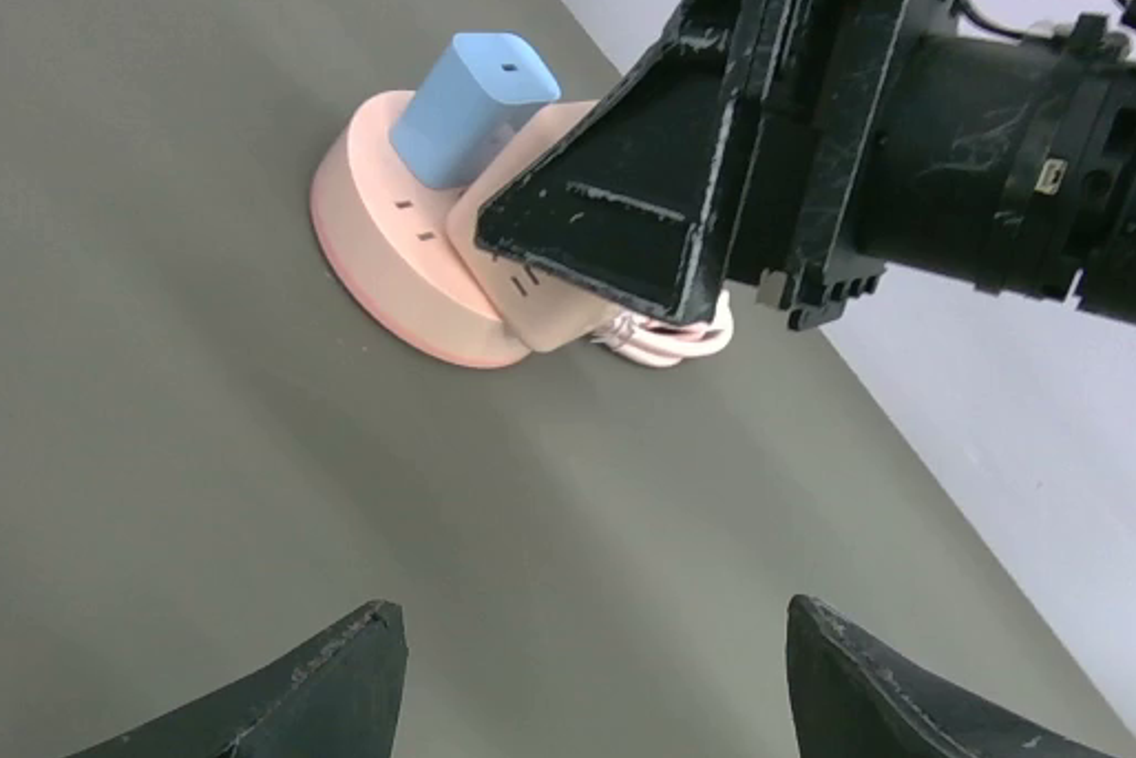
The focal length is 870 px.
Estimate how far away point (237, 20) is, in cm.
30.7
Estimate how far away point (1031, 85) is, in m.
0.191
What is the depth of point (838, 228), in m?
0.207
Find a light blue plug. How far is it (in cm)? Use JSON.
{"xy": [489, 85], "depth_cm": 26.6}
